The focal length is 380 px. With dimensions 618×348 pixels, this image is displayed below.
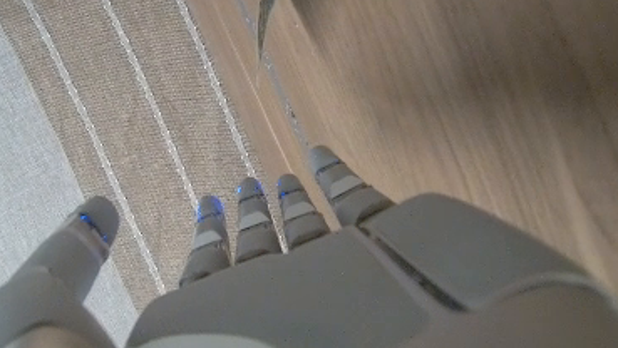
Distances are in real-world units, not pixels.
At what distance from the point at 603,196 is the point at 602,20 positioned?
0.170ft

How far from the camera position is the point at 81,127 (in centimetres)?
53.7

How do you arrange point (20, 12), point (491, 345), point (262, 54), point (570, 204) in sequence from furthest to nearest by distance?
point (20, 12) → point (262, 54) → point (570, 204) → point (491, 345)

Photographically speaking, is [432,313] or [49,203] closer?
[432,313]

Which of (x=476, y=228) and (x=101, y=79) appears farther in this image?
(x=101, y=79)

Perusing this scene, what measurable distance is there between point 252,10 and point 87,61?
366 millimetres

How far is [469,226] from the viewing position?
7.7cm

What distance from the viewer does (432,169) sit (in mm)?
209

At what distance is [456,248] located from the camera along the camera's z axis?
0.07 metres

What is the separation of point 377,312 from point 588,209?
0.373 feet

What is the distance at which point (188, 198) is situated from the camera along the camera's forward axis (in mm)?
600

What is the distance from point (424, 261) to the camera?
0.239 feet

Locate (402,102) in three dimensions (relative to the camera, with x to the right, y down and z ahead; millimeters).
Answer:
(45, -33, 203)

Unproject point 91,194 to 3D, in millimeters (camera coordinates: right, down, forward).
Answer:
(-351, 32, 549)

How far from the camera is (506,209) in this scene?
17.8cm

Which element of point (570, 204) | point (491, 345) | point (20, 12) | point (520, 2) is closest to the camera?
point (491, 345)

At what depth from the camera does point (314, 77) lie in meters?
0.28

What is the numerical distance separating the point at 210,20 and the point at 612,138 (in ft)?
1.48

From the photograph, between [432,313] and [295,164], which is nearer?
[432,313]

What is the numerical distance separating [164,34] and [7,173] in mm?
323

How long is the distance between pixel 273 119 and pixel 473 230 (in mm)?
364

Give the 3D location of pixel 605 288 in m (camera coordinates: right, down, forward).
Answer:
(0.099, 0.036, 0.156)

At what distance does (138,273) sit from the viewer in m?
0.58
